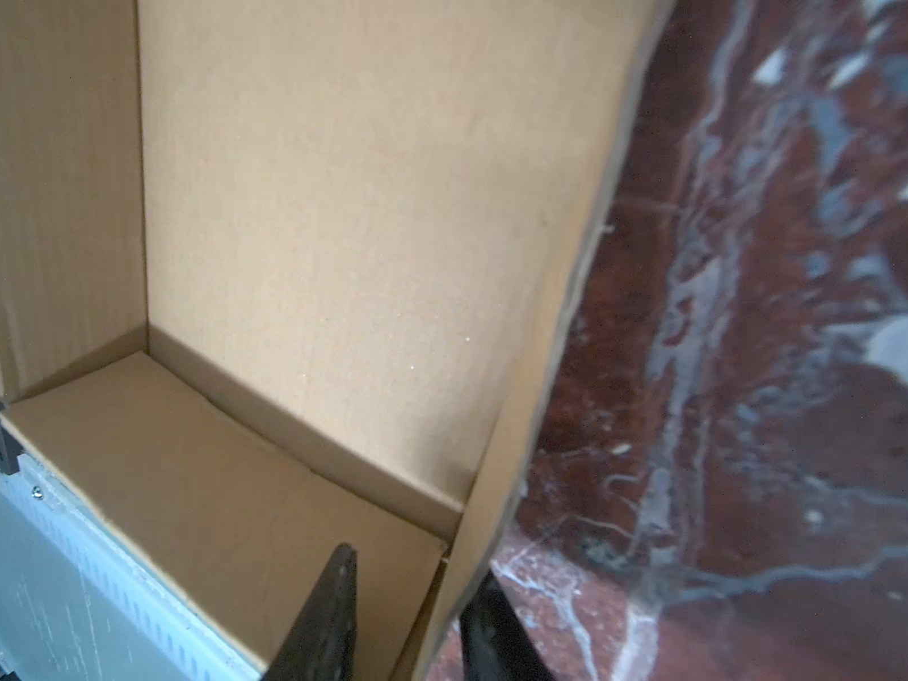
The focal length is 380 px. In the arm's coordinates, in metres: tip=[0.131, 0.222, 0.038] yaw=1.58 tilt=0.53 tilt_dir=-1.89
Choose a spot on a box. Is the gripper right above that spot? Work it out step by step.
Box: at (235, 235)
Where the gripper would land: (439, 497)
Gap right in the picture ≈ -0.073 m
Gap up in the picture ≈ 0.070 m
Picture right, in the arm's axes = (cos(yaw), sin(yaw)) = (cos(1.58), sin(1.58)) = (-0.009, 1.000)
Picture up, in the arm's axes = (-sin(yaw), cos(yaw)) = (-1.000, -0.009)
Move = gap right · picture right + gap up · picture up = -0.073 · (-0.009, 1.000) + 0.070 · (-1.000, -0.009) = (-0.069, -0.074) m
New position = tip + move = (0.131, 0.222) + (-0.069, -0.074) = (0.062, 0.148) m
Distance to move = √((-0.069)² + (-0.074)²) = 0.101 m
Lined up (within 0.02 m)? 0.101 ≥ 0.02, so no
